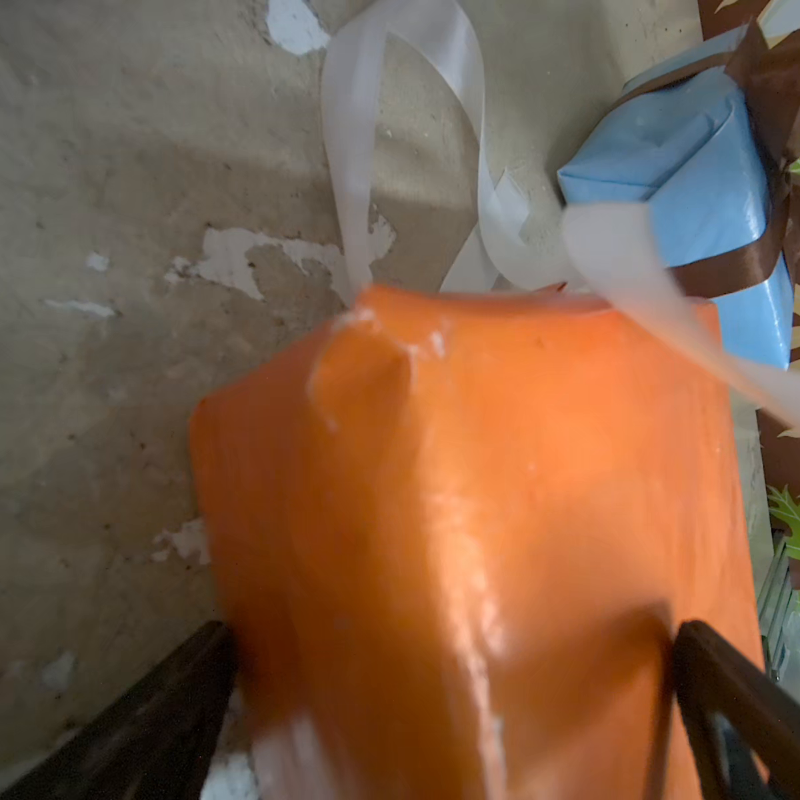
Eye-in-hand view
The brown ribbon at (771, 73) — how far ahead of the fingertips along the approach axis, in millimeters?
155
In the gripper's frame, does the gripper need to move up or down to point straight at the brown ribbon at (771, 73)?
up
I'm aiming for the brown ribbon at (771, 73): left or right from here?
right
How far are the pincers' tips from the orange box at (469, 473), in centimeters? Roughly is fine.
6
